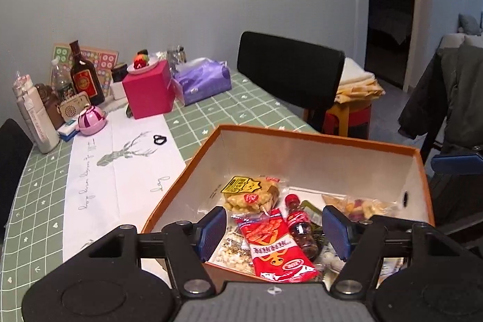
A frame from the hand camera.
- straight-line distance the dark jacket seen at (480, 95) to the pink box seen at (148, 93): 34.0 inches
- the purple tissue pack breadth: 6.1 inches
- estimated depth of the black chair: 28.4 inches
